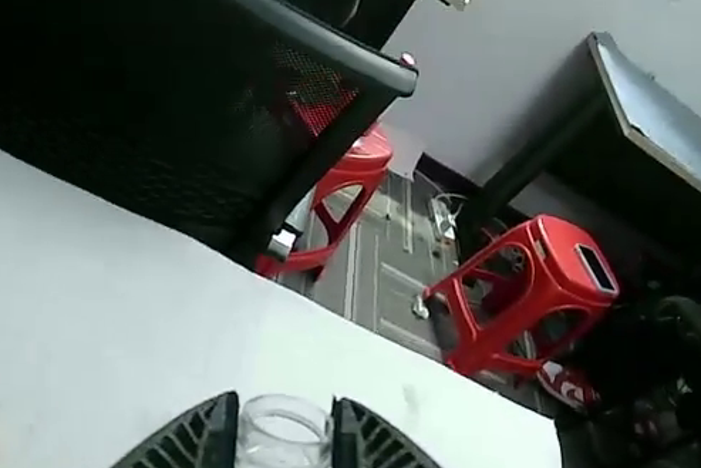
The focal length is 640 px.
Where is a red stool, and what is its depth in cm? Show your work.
Location: (566, 276)
Opposite edges: (445, 356), (598, 247)
Size in the image = sqrt((598 - 445)^2 + (356 - 247)^2) = 188 px
Real size: about 45.5 cm
Distance from the camera = focal length * real size / size in the image = 640 * 45.5 / 188 = 154.9 cm
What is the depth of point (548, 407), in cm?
171.0
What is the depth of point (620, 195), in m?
2.06
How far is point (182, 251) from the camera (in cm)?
56.2
